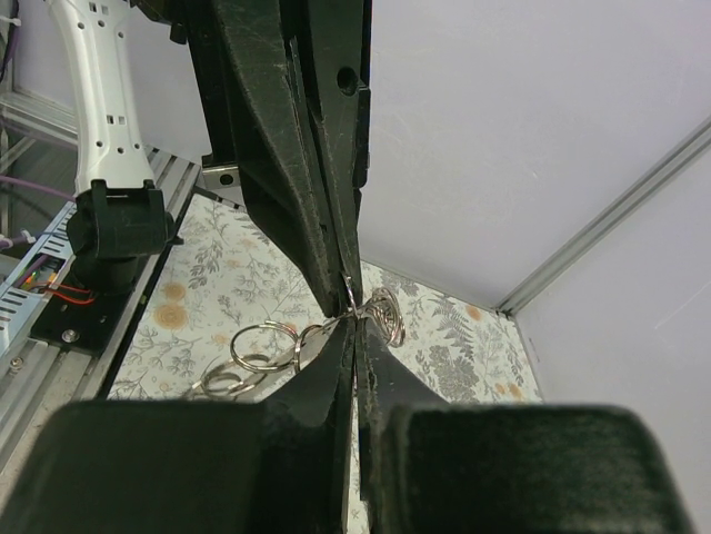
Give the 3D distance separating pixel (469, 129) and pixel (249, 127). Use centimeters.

I'd say 63.1 centimeters.

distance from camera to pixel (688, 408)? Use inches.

About 24.4 inches.

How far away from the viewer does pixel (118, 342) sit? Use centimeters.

Estimated at 48.5 centimeters.

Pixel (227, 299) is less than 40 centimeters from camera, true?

no

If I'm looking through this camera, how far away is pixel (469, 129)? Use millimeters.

It's 721 millimeters away.

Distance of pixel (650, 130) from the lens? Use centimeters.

It's about 72.6 centimeters away.

